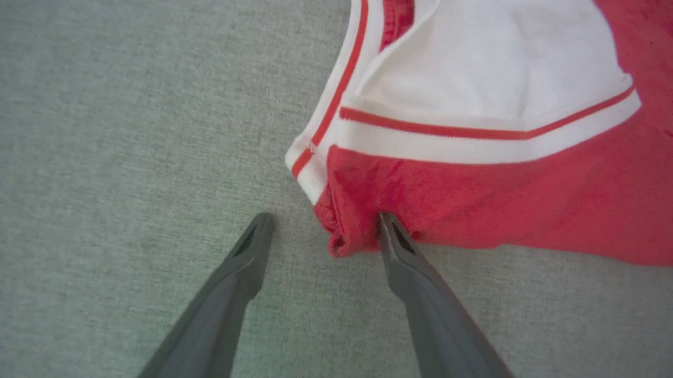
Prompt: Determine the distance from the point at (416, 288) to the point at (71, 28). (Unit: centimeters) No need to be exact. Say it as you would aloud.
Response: Seventeen centimetres.

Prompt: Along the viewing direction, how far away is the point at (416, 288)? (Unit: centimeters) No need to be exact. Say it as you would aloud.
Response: Seven centimetres.

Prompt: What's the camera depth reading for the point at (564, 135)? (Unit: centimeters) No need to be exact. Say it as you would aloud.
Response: Twelve centimetres.

